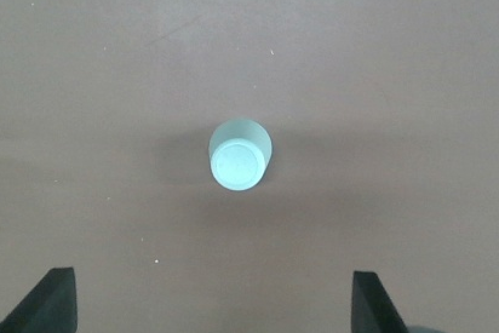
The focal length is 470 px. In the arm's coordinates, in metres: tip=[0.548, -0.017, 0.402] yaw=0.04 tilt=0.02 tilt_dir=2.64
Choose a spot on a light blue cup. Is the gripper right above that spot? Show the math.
Light blue cup: at (240, 143)
Where the gripper would land: (242, 134)
Offset right in the image ~ -0.002 m
Offset up in the image ~ -0.006 m
Image right, in the arm's axes = (cos(yaw), sin(yaw)) = (cos(0.04), sin(0.04)) = (0.999, 0.040)
Image up, in the arm's axes = (-sin(yaw), cos(yaw)) = (-0.040, 0.999)
Move = offset right * image right + offset up * image up = -0.002 * (0.999, 0.040) + (-0.006) * (-0.040, 0.999) = (-0.002, -0.006) m
New position = tip + move = (0.548, -0.017) + (-0.002, -0.006) = (0.546, -0.023) m
Length of the move = sqrt((-0.002)**2 + (-0.006)**2) = 0.006 m
Lined up (within 0.02 m)? 0.006 < 0.02, so yes
